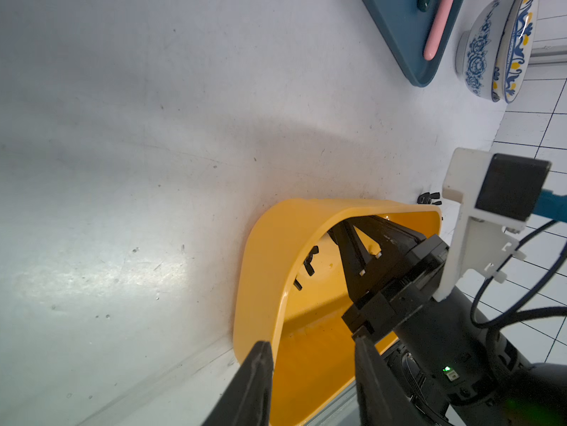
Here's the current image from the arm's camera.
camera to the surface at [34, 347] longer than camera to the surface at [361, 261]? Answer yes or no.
no

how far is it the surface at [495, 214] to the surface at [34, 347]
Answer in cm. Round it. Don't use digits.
twenty-four centimetres

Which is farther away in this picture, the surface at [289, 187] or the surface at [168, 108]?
the surface at [289, 187]

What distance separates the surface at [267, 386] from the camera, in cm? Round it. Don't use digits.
nine centimetres

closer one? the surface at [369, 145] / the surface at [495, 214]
the surface at [495, 214]

